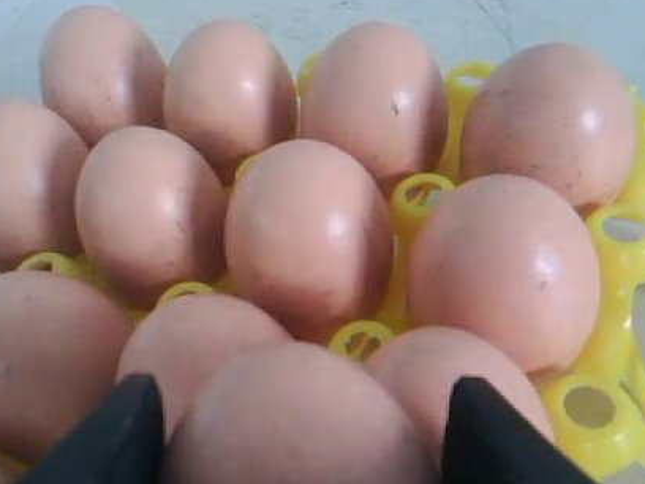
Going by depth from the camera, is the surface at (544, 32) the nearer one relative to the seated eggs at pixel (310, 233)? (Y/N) N.
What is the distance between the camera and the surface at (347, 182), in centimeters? 17.9 cm.
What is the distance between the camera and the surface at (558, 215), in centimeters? 16.0 cm.
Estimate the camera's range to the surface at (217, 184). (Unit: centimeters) 21.0 cm.
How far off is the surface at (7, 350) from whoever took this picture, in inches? 6.6 in.
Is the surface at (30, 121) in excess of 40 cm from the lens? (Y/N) N.
